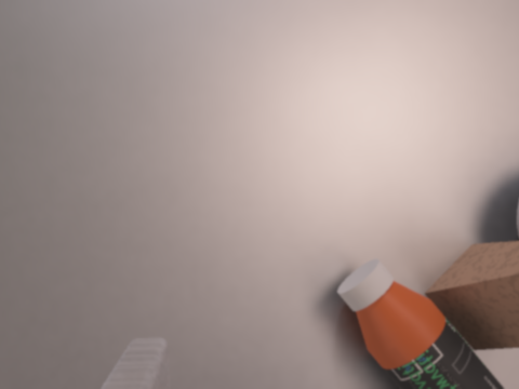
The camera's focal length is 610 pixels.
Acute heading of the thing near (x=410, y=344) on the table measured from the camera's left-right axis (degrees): 49
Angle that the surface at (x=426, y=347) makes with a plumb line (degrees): 84
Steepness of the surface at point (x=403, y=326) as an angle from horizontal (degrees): 25
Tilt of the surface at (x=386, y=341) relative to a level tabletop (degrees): 51
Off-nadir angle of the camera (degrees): 13
